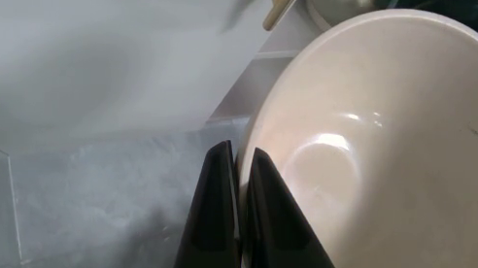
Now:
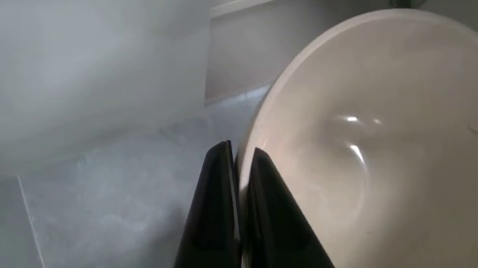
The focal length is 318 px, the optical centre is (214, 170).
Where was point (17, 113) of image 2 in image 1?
[71, 102]
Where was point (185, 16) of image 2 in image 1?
[235, 57]
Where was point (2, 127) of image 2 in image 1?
[48, 111]
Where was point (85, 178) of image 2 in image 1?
[76, 169]
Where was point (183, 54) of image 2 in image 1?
[215, 81]
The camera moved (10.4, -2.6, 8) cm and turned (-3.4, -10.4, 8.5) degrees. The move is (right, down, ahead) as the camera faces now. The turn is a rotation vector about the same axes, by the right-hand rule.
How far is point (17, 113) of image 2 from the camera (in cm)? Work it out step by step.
In image 1: (71, 102)
Lens distortion: small
With the camera's turn undone = (71, 102) rotated by (3.4, 10.4, -8.5) degrees = (125, 104)
Disparity in x = 125 - 17 = 108 px
Pixels from centre = 125 - 214 = -89 px
Depth = (focal length * move right - pixels from centre * move ahead) / disparity = (318 * 10.4 - (-89) * 8) / 108 = (3307.2 - (-712)) / 108 = 4019.2 / 108 = 37.2 cm
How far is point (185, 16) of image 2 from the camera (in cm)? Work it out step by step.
In image 1: (235, 57)
Lens distortion: small
With the camera's turn undone = (235, 57) rotated by (3.4, 10.4, -8.5) degrees = (276, 26)
Disparity in x = 276 - 185 = 91 px
Pixels from centre = 276 - 214 = 62 px
Depth = (focal length * move right - pixels from centre * move ahead) / disparity = (318 * 10.4 - 62 * 8) / 91 = (3307.2 - 496) / 91 = 2811.2 / 91 = 30.9 cm
